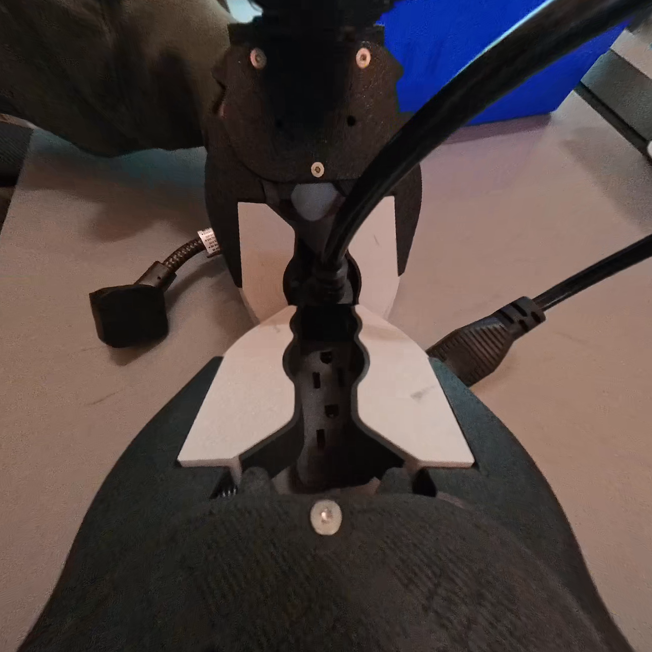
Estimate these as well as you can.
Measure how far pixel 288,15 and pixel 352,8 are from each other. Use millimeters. 35 millimeters
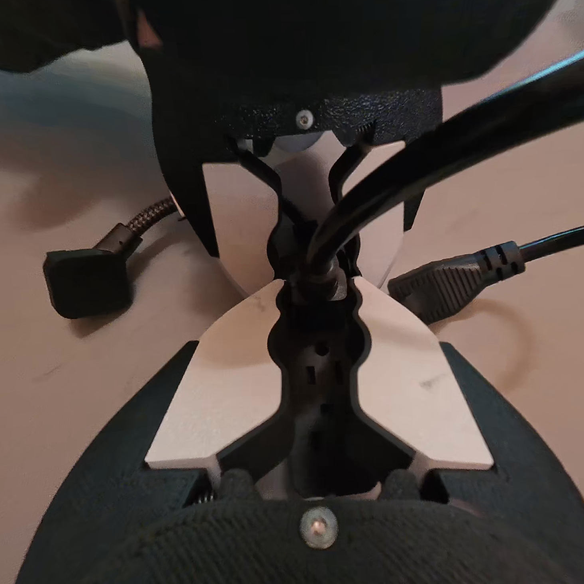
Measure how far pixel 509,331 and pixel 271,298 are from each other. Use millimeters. 147 millimeters
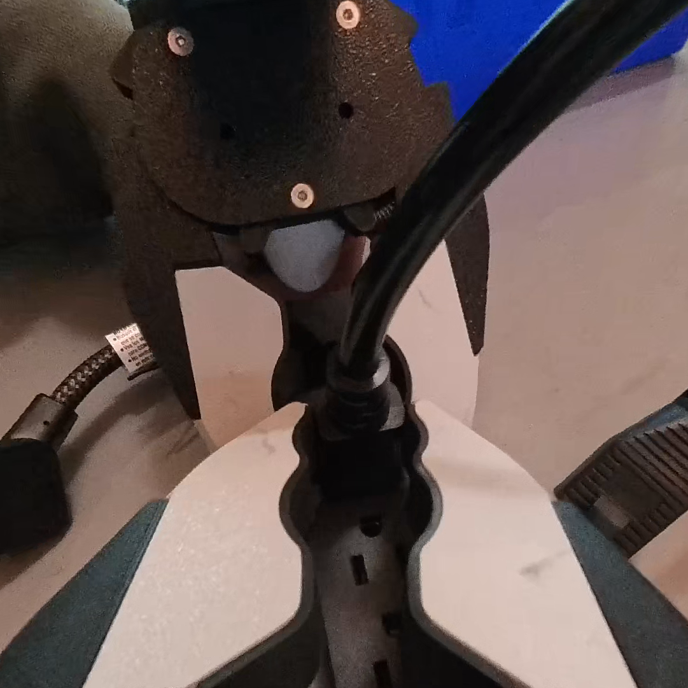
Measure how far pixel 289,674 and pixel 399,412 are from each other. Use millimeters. 71 millimeters
